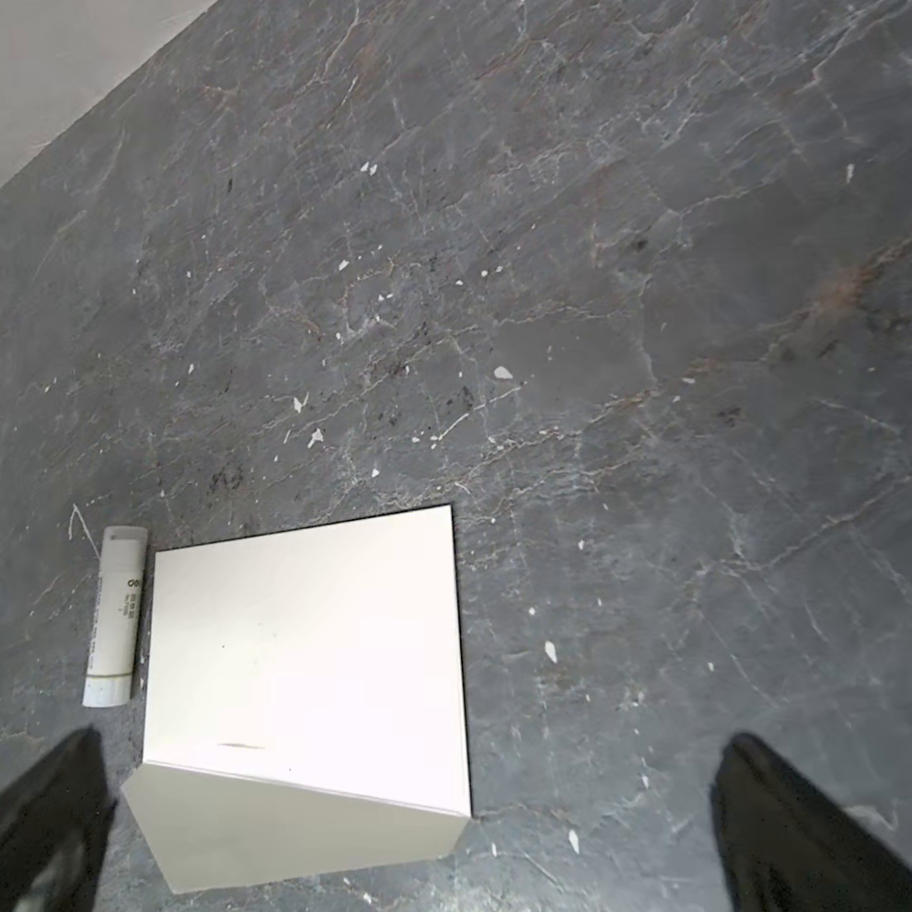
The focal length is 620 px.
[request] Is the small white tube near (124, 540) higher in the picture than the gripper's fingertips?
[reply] yes
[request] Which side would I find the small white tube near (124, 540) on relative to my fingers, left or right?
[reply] left
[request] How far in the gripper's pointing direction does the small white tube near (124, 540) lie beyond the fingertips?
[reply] roughly 24.7 cm
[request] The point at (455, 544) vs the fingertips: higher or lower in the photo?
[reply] higher
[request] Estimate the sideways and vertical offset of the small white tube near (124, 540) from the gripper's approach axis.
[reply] left 17.4 cm, then down 15.4 cm
